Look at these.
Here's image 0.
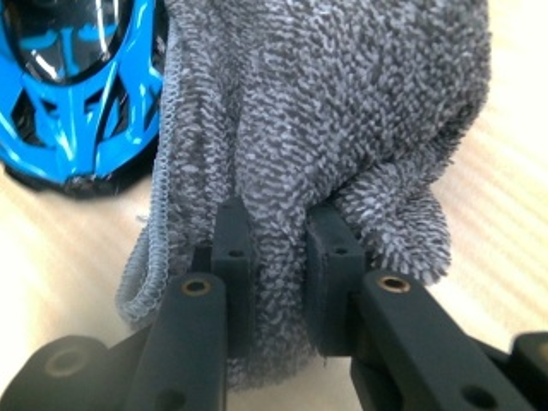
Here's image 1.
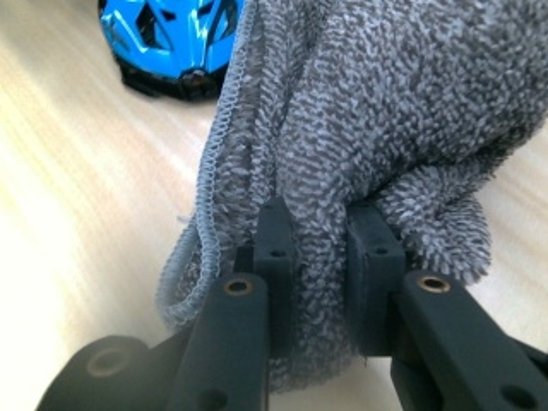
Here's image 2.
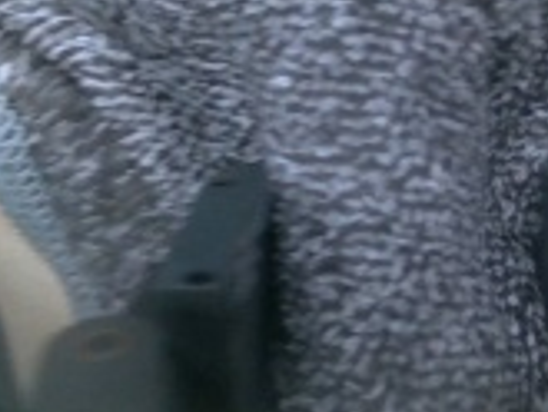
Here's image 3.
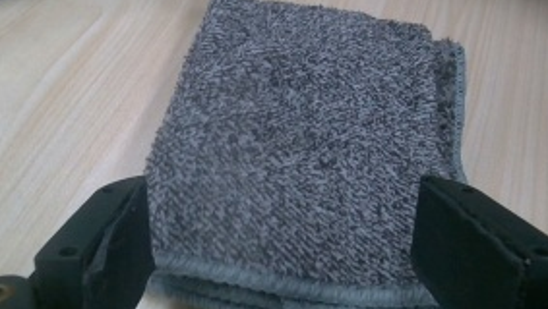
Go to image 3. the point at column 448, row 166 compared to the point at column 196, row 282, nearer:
the point at column 196, row 282
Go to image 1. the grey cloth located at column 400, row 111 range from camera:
78 mm
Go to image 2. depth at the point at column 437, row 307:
86 mm
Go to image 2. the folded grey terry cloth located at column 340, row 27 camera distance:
91 mm
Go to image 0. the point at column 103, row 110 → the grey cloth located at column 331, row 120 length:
79 mm
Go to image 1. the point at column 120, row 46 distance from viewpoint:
144 mm
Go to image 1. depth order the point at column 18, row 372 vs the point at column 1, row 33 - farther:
the point at column 1, row 33
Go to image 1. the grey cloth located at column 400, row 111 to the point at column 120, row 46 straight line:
115 mm
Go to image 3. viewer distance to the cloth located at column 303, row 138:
157 mm
